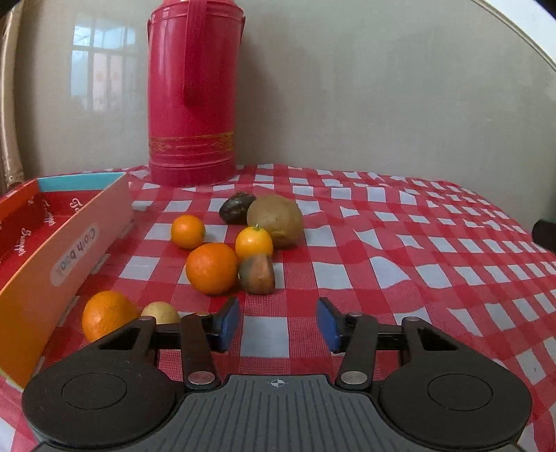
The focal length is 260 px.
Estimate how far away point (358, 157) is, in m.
0.505
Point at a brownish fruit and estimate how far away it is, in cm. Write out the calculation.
Position in the image: (277, 214)
Edges: (255, 200), (300, 237)
Apparent span = sqrt((300 - 255)^2 + (237 - 200)^2) = 58 px
Actual span: about 5.5 cm
Depth = focal length * actual span / apparent span = 260 * 5.5 / 58 = 24.7 cm
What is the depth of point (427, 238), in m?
0.289
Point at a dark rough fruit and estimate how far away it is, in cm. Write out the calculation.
Position in the image: (232, 212)
Edges: (230, 223), (242, 192)
Apparent span = sqrt((242 - 230)^2 + (223 - 192)^2) = 33 px
Actual span: about 3.6 cm
Depth = focal length * actual span / apparent span = 260 * 3.6 / 33 = 28.4 cm
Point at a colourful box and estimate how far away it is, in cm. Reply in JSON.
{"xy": [60, 218], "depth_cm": 25.7}
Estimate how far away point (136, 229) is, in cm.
25.9
